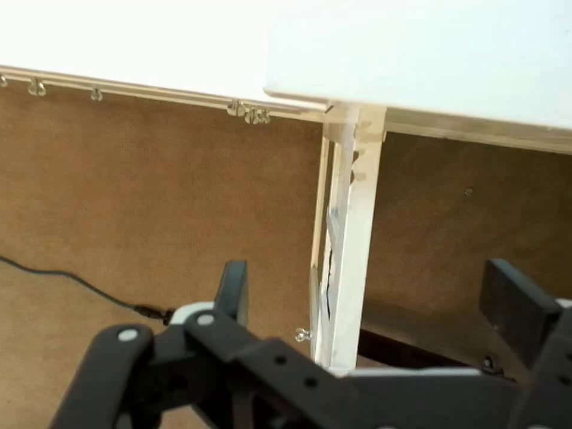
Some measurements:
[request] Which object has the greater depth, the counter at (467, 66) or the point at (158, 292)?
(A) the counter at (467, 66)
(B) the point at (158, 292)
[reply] B
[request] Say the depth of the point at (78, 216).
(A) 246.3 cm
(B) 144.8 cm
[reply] B
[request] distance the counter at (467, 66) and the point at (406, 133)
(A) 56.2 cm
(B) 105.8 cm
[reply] B
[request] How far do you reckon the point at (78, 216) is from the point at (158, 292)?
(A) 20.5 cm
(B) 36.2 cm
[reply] B
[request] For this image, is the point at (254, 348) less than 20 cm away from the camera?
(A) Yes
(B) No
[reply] A
